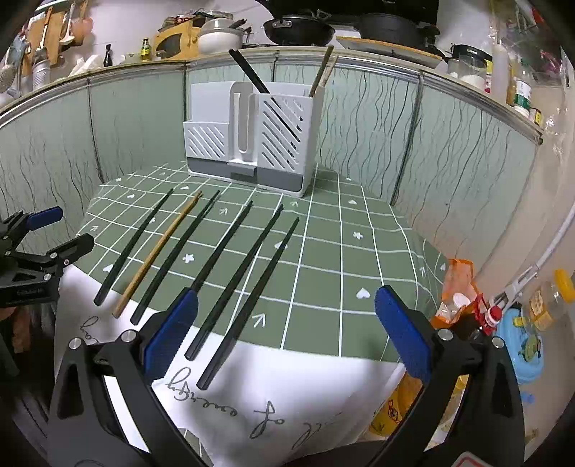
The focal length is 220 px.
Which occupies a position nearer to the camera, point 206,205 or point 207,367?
point 207,367

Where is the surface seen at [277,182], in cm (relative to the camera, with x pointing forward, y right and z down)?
(36.0, -1.3, -7.8)

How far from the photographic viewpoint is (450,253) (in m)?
0.592

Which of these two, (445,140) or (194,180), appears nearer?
(194,180)

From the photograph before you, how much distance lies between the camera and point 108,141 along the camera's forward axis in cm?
55.4

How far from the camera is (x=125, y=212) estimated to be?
0.953 feet

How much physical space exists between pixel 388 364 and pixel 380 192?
1.892ft

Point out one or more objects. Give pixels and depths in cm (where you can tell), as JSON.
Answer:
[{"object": "holder", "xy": [252, 137], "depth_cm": 33.2}, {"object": "orange packet", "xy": [456, 287], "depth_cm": 49.5}, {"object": "blue toy", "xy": [521, 345]}, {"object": "wooden chopstick", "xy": [156, 251], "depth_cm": 22.9}]

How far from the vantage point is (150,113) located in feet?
2.210

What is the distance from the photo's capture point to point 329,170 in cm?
48.0

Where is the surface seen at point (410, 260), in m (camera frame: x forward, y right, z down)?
(0.251, 0.162, 0.041)

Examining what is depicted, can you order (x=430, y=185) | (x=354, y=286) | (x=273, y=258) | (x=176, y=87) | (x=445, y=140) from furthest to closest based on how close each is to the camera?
1. (x=176, y=87)
2. (x=430, y=185)
3. (x=445, y=140)
4. (x=273, y=258)
5. (x=354, y=286)

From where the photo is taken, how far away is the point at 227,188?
0.368 meters

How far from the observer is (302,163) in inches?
12.91

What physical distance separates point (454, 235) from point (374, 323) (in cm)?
59.7

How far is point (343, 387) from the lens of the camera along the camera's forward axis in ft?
0.450

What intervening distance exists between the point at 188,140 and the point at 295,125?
0.209m

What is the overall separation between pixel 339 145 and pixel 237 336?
0.611 meters
